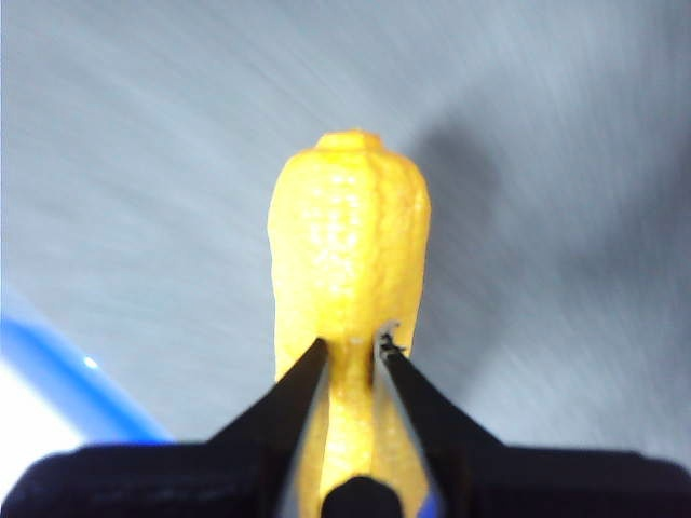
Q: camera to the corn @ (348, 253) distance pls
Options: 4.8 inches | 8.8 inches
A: 4.8 inches
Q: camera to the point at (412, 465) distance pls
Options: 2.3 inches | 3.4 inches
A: 3.4 inches
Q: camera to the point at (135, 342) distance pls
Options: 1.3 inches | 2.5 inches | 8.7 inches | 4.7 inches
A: 8.7 inches
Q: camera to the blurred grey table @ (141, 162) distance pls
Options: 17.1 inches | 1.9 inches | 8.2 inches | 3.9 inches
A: 8.2 inches
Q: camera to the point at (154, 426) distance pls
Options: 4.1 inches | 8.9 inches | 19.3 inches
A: 8.9 inches
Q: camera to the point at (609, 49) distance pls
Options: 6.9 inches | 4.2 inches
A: 6.9 inches
